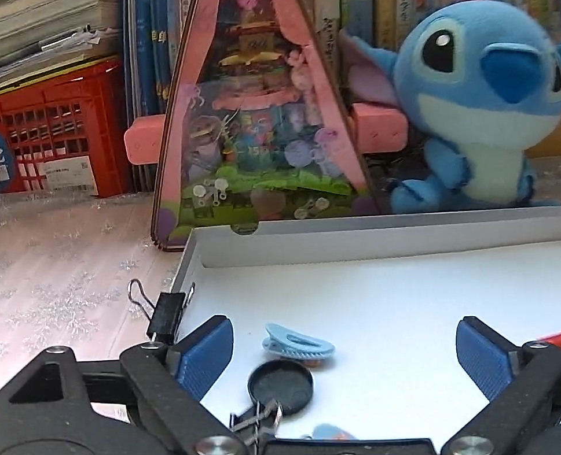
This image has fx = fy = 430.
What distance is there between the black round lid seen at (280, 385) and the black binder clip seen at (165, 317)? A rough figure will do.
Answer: 7 cm
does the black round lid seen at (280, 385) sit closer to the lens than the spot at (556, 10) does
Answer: yes
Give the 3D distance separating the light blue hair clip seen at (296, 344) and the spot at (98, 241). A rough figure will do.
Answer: 21 cm
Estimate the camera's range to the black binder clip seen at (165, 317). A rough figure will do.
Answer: 22 cm
